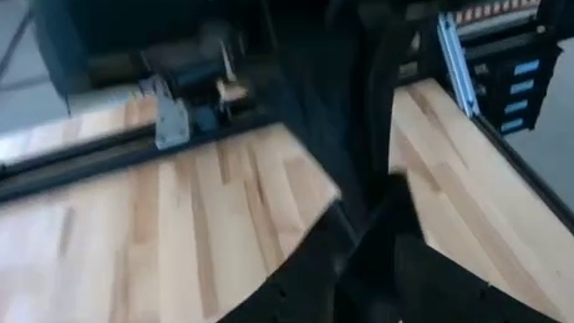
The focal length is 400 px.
Looking at the spot at (x=125, y=277) and the spot at (x=406, y=309), the camera sits closer to the spot at (x=406, y=309).
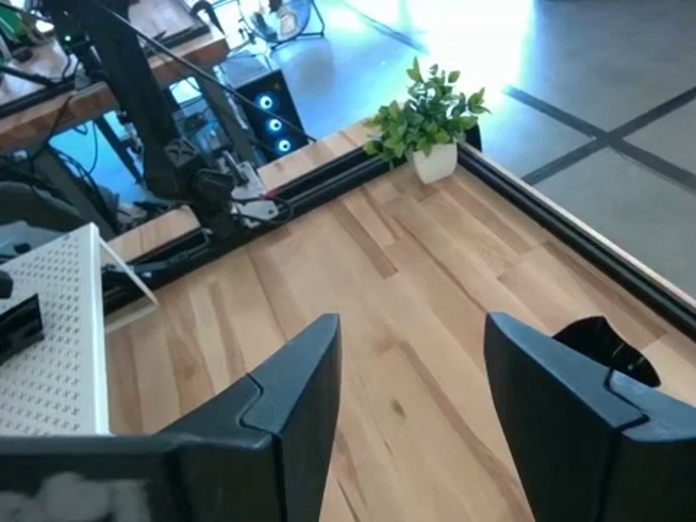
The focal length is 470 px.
Looking at the spot at (x=615, y=36) and the spot at (x=141, y=357), the camera sits closer to the spot at (x=141, y=357).
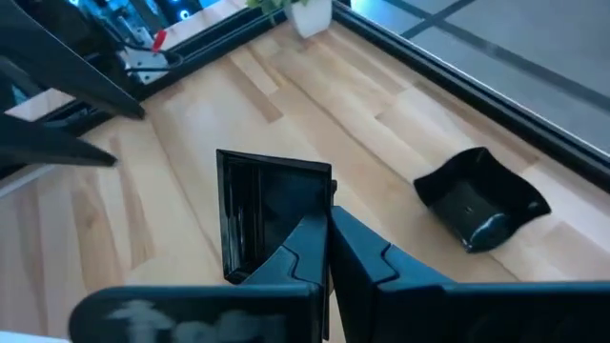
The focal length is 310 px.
Looking at the spot at (x=39, y=114) and the spot at (x=365, y=131), the camera sits closer to the spot at (x=365, y=131).
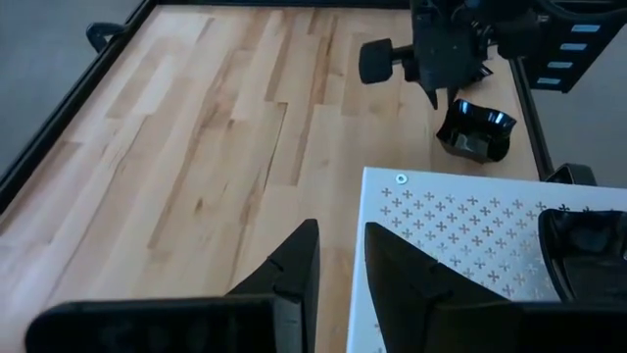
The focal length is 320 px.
Looking at the spot at (x=291, y=227) and the spot at (x=342, y=324), the camera sits closer to the spot at (x=342, y=324).
